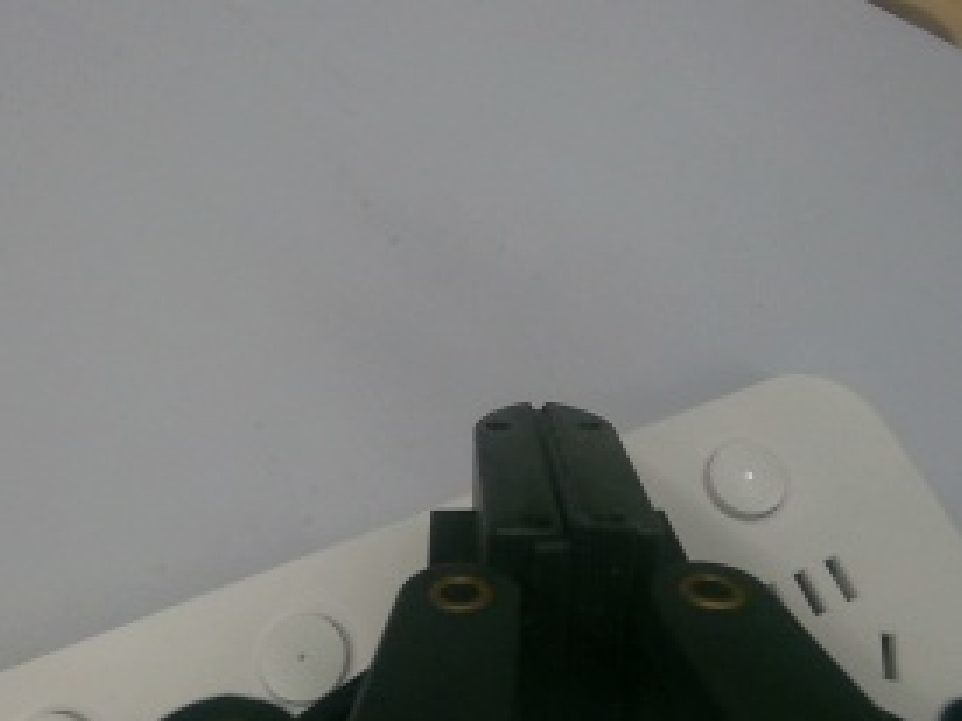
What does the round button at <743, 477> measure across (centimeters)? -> 1.5 cm
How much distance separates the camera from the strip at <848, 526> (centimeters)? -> Somewhere near 13.5 cm.
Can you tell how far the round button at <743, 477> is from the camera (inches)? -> Maybe 5.4 in.
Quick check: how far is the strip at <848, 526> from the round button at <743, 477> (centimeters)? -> Roughly 2.0 cm in a straight line.
